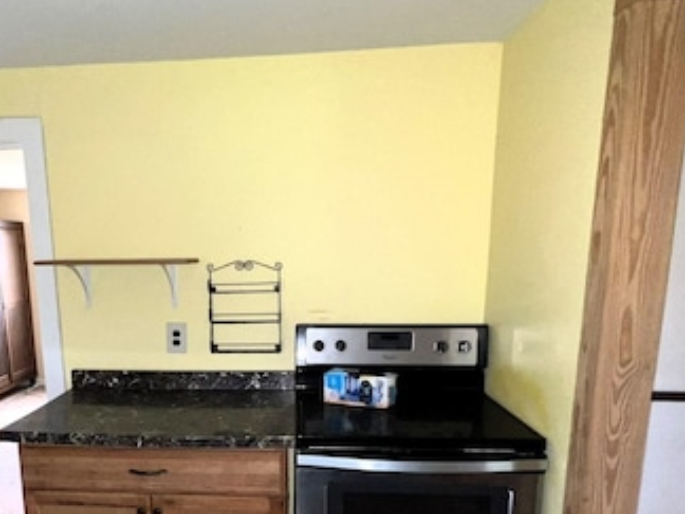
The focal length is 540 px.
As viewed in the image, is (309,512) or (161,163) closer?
(309,512)

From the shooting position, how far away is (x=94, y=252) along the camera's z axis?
213cm

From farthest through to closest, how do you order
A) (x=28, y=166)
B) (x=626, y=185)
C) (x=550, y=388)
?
(x=28, y=166) → (x=550, y=388) → (x=626, y=185)

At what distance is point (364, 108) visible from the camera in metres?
2.22

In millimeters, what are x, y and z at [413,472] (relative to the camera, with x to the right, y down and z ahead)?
(201, 649, 1594)

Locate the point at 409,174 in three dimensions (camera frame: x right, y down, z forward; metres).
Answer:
(0.22, -0.29, 2.24)

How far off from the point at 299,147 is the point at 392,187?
391 mm

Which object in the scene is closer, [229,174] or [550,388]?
[550,388]

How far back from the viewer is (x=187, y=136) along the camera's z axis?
216 centimetres

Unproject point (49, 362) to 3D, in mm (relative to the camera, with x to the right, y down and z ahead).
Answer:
(-1266, 447, 2101)

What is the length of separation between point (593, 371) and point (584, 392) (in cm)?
7

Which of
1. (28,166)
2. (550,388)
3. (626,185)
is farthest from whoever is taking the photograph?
(28,166)

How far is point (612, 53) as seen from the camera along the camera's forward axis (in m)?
1.48

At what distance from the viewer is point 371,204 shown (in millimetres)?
2237

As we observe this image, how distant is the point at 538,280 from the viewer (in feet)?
5.94

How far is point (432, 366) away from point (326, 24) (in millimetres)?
1273

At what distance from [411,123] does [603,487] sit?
1395mm

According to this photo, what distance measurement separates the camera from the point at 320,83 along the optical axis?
2202 mm

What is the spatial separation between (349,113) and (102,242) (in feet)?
3.61

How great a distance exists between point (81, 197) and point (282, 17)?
1.02 metres

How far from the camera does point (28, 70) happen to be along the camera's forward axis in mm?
2100

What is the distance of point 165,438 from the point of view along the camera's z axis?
1.60 metres
